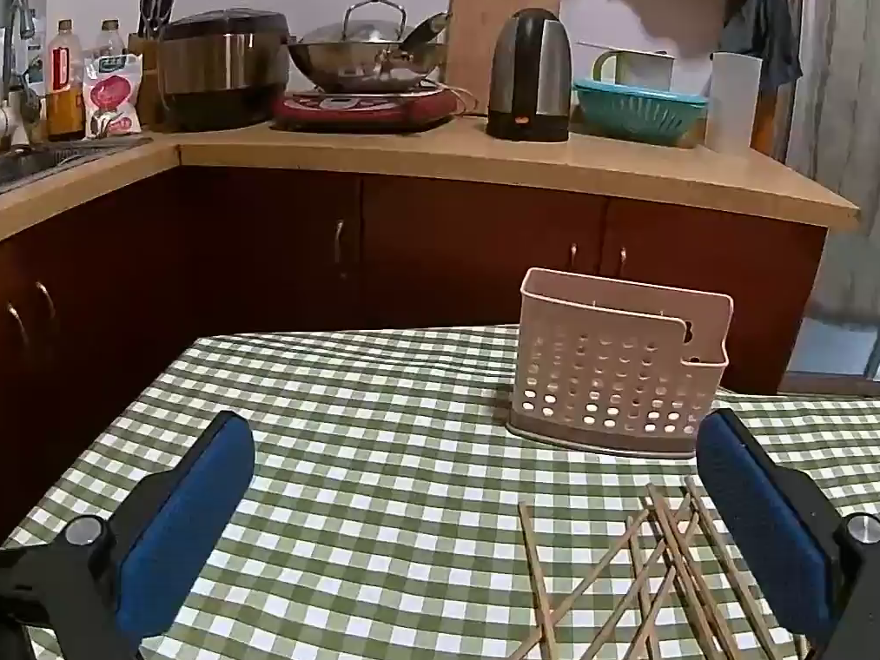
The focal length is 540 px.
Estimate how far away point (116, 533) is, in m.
0.07
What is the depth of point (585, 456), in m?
0.46
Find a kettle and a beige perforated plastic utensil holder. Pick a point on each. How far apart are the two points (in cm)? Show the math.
Kettle: at (532, 65), depth ≈ 83.2 cm
Beige perforated plastic utensil holder: at (618, 366), depth ≈ 42.8 cm
Difference in the image plane ≈ 41.4 cm
Depth difference = 83.2 - 42.8 = 40.4 cm
Straight-line distance = sqrt(difference in the image plane^2 + depth difference^2) = sqrt(41.4^2 + 40.4^2) = 57.8 cm
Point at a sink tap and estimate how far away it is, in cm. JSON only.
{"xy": [30, 112], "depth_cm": 81.2}
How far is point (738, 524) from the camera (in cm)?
8.8
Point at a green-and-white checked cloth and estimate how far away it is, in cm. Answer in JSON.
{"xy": [363, 586], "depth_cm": 31.2}
